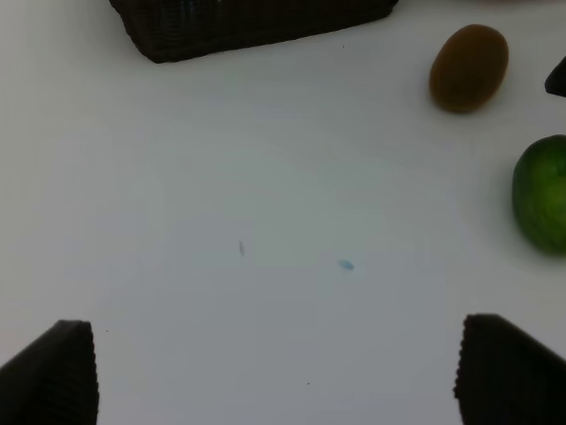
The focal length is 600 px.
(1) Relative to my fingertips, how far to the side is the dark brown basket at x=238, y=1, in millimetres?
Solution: 18 millimetres to the left.
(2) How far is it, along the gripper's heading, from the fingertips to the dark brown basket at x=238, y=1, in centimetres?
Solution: 39.6 centimetres.
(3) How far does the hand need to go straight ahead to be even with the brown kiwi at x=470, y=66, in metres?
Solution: 0.362 metres.
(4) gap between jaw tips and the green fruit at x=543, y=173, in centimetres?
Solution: 31.9 centimetres.
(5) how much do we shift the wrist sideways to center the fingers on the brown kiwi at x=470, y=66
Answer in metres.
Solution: 0.160 metres to the right.
